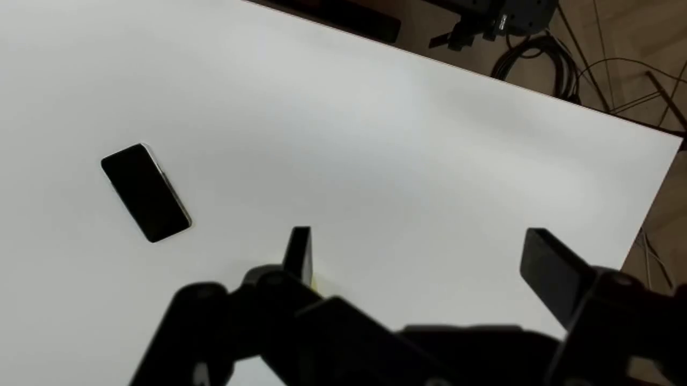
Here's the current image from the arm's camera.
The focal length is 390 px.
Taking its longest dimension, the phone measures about 0.15 meters.
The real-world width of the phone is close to 0.08 meters.
